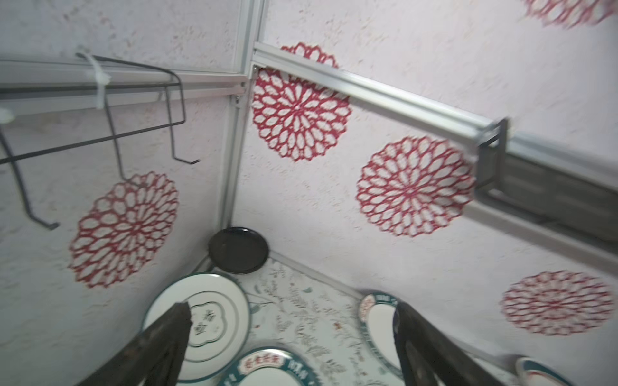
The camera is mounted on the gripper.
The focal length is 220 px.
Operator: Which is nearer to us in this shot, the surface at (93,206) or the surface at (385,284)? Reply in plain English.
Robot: The surface at (93,206).
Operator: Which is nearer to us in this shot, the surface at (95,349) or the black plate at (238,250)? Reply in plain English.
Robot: The surface at (95,349).
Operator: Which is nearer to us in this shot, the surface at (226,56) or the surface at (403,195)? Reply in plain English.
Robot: The surface at (226,56).
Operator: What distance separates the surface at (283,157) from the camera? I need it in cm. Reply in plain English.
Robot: 49.0 cm from the camera.
